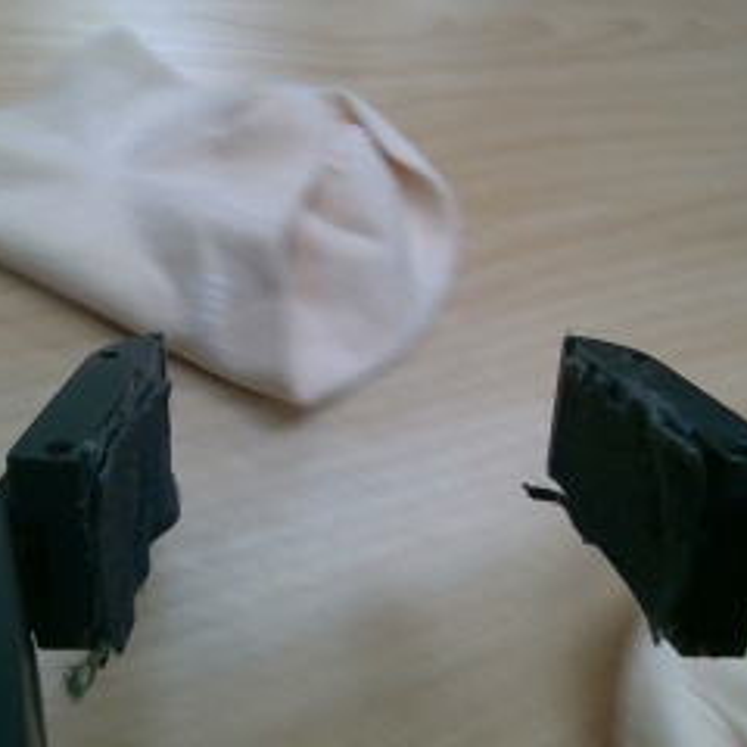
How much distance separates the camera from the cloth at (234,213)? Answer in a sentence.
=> The camera is 141 mm from the cloth at (234,213).
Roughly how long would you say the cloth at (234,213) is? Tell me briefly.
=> Estimated 111 mm.
